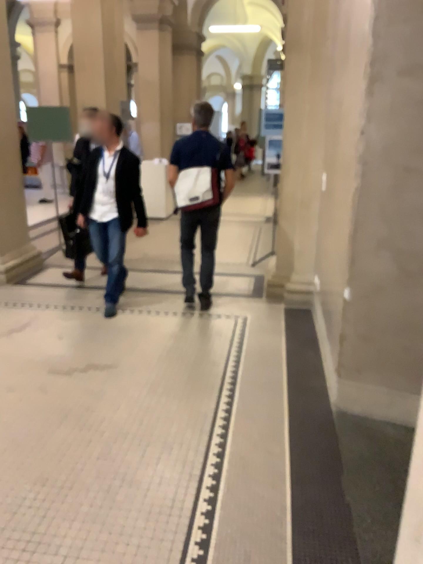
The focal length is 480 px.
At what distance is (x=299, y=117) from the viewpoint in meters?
4.23

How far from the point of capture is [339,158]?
3613mm

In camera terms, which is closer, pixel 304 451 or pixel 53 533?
pixel 53 533

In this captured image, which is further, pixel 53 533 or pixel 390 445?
pixel 390 445

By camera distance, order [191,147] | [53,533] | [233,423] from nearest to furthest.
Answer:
[53,533]
[233,423]
[191,147]

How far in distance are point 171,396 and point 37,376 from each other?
94 cm

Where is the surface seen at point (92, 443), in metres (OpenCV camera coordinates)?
(-0.62, 0.84, 2.47)

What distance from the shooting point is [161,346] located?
3.61 meters

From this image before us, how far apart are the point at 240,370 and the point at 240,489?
1.16m

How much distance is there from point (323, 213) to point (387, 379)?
1699mm

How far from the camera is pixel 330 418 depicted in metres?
2.71

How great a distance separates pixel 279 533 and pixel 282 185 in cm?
331

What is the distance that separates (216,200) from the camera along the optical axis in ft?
13.5

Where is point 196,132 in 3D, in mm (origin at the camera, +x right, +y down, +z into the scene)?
(-137, -1246, 4000)

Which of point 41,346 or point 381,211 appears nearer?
point 381,211

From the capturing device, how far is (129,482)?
2199 millimetres

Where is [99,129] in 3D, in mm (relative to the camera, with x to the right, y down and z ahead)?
(-950, -1261, 3988)

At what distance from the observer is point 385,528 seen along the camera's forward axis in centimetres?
197

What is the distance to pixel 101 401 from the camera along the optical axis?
286 cm

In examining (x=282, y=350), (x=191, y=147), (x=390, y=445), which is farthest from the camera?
(x=191, y=147)

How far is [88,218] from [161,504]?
2.94 meters

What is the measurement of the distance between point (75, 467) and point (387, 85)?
2.36m

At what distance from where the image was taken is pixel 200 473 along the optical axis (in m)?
2.26
